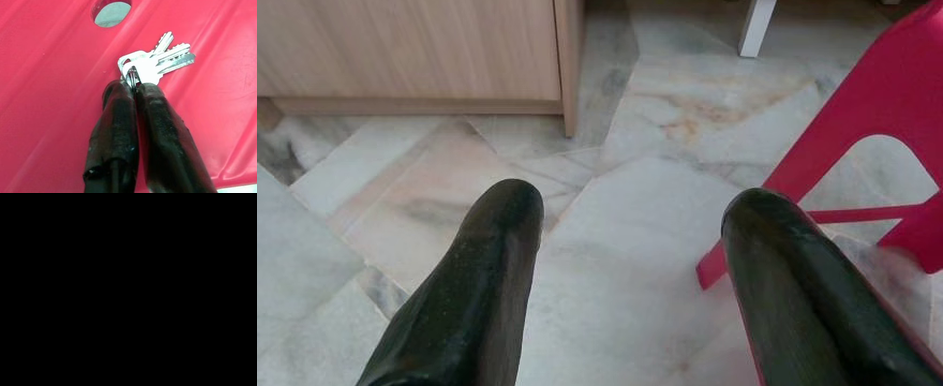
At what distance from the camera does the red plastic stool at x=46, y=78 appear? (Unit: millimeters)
Roughly 118 millimetres from the viewpoint.
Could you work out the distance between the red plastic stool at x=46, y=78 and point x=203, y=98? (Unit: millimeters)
I'd say 102 millimetres.
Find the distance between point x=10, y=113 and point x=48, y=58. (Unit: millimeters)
It comes to 44 millimetres.
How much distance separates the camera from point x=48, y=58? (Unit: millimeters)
Maybe 121 millimetres.
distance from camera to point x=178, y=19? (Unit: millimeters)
I'd estimate 114 millimetres.
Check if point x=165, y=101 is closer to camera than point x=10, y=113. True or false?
true
